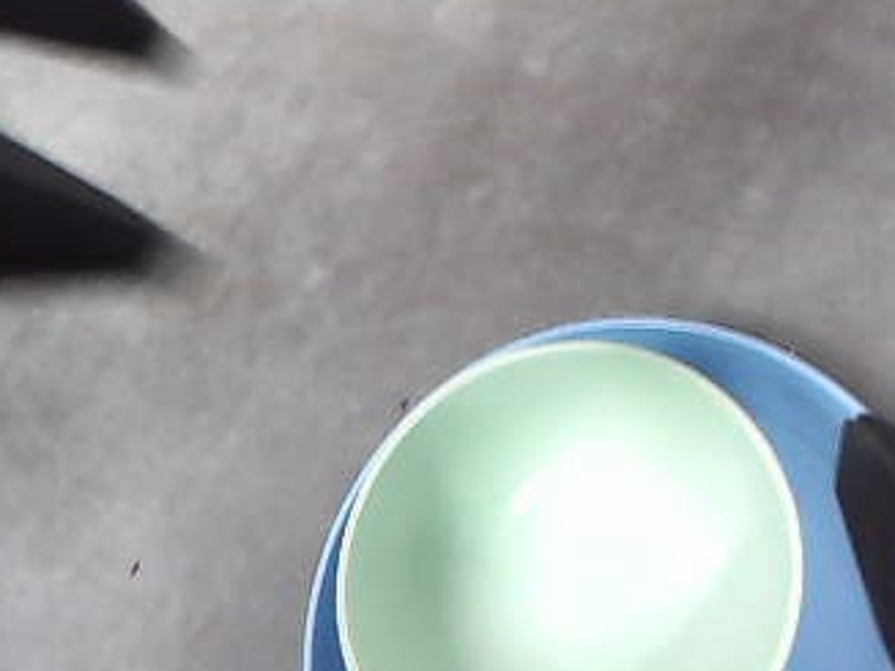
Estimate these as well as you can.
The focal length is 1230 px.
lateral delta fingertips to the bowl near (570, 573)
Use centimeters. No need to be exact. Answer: 6 to the right
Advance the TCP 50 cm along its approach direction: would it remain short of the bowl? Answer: No.
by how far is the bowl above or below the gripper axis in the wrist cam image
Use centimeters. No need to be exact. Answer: 20 down
